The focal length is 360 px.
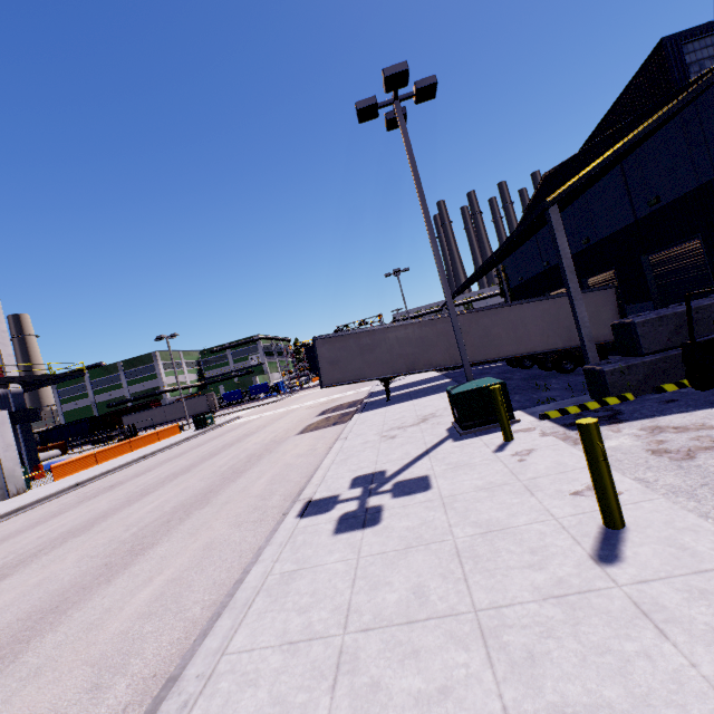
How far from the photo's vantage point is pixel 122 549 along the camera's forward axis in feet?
26.2

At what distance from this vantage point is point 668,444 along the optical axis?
5848 millimetres

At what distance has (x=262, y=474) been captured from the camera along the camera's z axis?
448 inches

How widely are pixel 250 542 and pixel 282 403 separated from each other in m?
38.5

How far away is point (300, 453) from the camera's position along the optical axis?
13.0 meters

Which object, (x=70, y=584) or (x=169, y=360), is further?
(x=169, y=360)

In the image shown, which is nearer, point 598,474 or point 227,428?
point 598,474

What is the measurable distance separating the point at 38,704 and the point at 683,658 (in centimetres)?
613

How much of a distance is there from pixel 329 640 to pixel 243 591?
1.67 metres

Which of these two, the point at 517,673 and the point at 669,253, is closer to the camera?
the point at 517,673

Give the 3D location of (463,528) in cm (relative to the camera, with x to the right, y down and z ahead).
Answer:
(140, 225, 468)

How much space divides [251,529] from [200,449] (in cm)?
1633

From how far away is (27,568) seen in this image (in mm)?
8398

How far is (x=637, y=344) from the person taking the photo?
9.01m

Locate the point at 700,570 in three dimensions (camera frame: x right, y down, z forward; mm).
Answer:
(2932, 1826, 3051)

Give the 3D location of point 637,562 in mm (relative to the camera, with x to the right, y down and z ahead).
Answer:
(2610, 1914, 3320)

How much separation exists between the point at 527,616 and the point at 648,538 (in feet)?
5.37

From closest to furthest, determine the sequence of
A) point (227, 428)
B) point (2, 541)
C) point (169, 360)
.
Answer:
point (2, 541)
point (227, 428)
point (169, 360)

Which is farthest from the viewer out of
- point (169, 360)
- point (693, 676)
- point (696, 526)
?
point (169, 360)

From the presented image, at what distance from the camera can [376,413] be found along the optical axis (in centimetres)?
1590

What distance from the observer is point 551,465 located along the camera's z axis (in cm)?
586

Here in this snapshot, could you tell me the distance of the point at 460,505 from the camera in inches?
209

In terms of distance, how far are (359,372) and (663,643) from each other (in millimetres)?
16629
